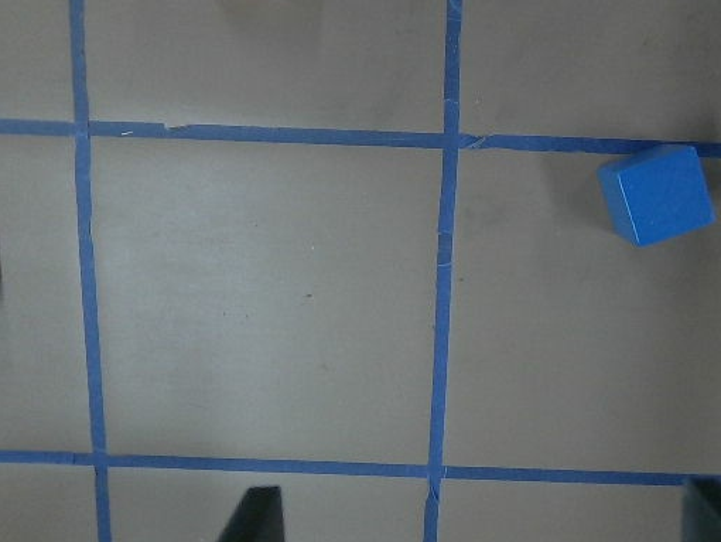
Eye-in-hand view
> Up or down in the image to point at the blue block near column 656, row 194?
Up.
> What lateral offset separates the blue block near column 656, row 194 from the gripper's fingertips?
Right: 12.3 centimetres.
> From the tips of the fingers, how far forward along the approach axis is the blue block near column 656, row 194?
Roughly 24.3 centimetres.
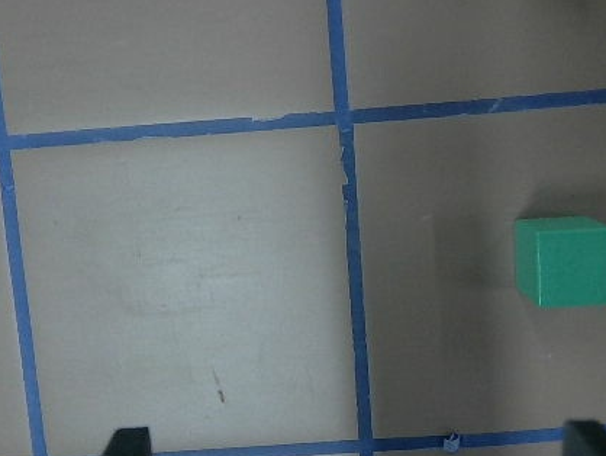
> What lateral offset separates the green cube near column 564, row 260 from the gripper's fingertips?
Right: 15.0 centimetres.
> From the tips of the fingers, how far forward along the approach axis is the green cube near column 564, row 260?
Roughly 25.8 centimetres.
